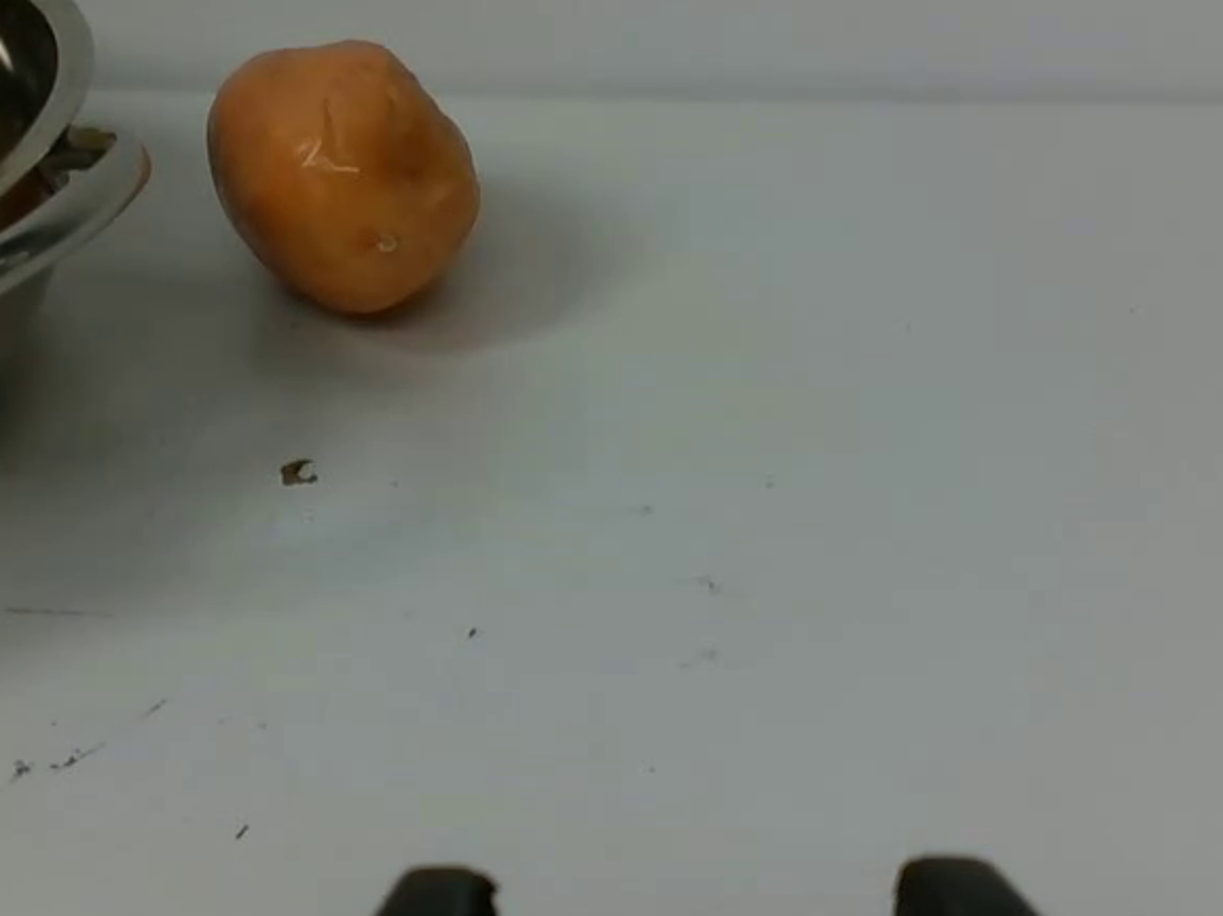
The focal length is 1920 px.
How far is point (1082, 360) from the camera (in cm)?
45.0
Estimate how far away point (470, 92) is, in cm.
59.2
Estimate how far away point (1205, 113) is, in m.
0.551
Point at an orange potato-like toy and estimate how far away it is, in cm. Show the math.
Location: (348, 189)
Edges: (248, 62), (433, 283)
Apparent size = sqrt((433 - 248)**2 + (283 - 62)**2) = 288 px
Physical size ~ 7.0 cm
Distance from the camera = focal length * physical size / apparent size = 1920 * 7.0 / 288 = 46.7 cm
